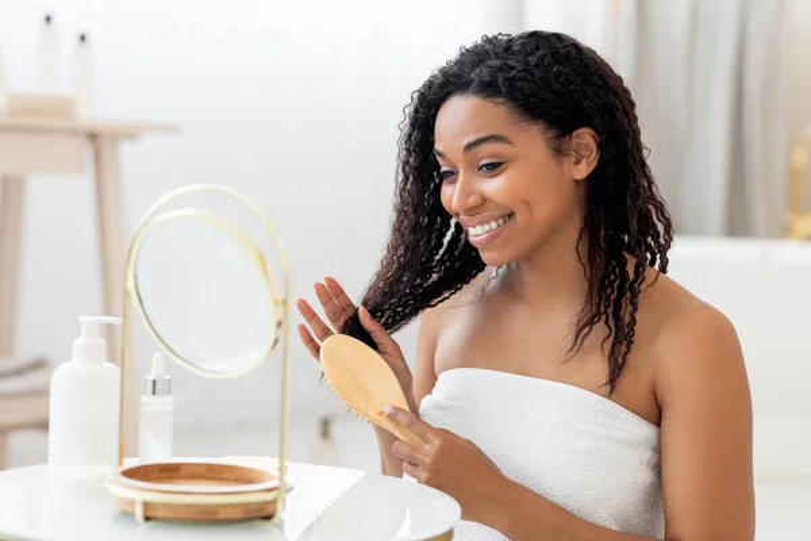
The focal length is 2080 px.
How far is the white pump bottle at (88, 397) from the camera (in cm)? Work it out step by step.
Endpoints: (86, 316), (82, 478)
Actual size ≈ 17.4 cm
Size in the image = sqrt((86 - 82)^2 + (478 - 316)^2) = 162 px
Distance from the camera = focal length * actual size / size in the image = 2080 * 17.4 / 162 = 223.4 cm
